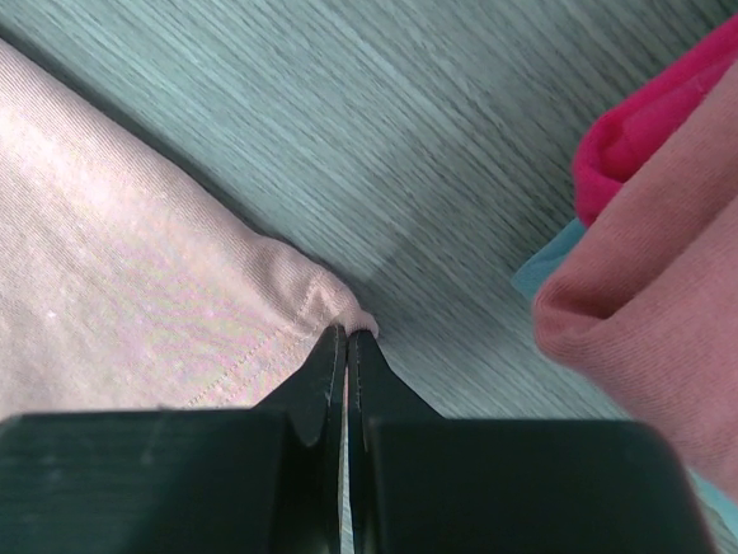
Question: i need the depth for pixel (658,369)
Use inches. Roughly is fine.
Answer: 3

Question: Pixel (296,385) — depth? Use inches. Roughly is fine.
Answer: 4

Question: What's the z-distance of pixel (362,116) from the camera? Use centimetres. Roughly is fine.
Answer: 13

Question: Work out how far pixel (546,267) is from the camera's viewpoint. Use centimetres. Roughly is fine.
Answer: 13

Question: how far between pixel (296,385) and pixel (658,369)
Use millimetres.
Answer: 62

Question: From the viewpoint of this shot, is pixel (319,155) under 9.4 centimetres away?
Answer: no

